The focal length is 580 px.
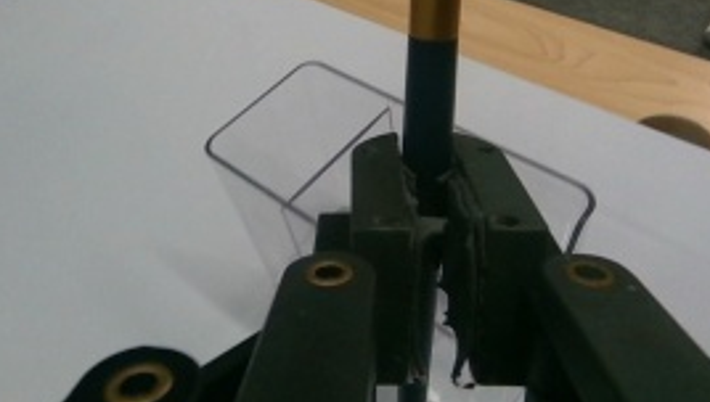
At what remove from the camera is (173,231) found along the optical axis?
1.056 ft

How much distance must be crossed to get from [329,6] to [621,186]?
25.3 cm

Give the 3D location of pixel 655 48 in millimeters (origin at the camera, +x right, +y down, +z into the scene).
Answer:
(207, -105, 384)

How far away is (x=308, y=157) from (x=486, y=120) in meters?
0.132

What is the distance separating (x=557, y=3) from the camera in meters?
1.393

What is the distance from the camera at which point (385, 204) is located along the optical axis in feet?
0.273

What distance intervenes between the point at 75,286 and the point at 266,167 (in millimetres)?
144

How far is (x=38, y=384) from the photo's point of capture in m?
0.278

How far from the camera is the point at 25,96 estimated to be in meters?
0.415

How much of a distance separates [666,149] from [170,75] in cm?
32.3

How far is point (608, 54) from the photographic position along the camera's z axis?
0.387 meters

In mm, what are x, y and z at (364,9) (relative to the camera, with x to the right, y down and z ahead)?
(8, -157, 460)

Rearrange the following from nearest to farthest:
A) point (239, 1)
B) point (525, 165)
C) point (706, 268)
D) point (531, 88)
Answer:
point (525, 165)
point (706, 268)
point (531, 88)
point (239, 1)

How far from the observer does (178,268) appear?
307mm

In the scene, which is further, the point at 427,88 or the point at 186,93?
the point at 186,93

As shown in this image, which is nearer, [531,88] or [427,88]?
[427,88]

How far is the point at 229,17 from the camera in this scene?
443mm
